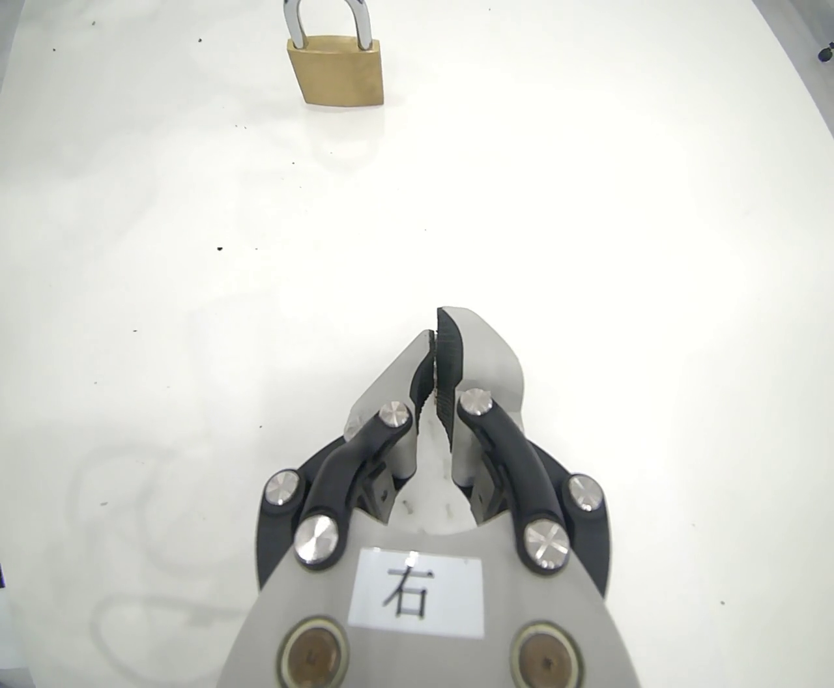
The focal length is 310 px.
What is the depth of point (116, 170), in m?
0.163
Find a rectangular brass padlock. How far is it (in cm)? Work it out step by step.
Position in the image: (335, 71)
Opposite edges: (288, 56), (380, 49)
Size in the image = √((380 − 288)² + (56 − 49)²) = 92 px
Physical size ≈ 4.6 cm
Distance from the camera = focal length × physical size ÷ size in the image = 310 × 4.6 ÷ 92 = 15.5 cm
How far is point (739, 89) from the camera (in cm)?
19.5
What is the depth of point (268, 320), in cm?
15.0
